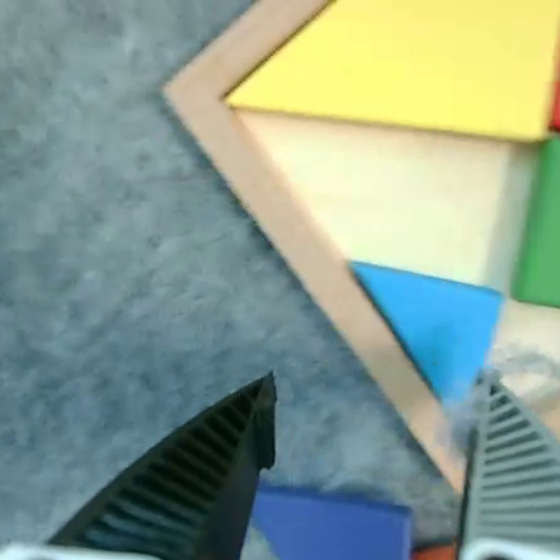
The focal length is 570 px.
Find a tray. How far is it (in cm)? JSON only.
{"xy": [266, 212], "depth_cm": 13.6}
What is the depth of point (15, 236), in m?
0.158
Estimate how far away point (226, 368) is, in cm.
15.5
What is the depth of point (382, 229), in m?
0.137
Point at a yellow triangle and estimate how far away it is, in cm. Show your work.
Location: (418, 64)
Endpoints: (290, 41), (555, 72)
Size in pixels = sqrt((555 - 290)^2 + (72 - 41)^2) = 267 px
Physical size ≈ 5.6 cm
Distance from the camera = focal length * physical size / size in pixels = 570 * 5.6 / 267 = 12.0 cm
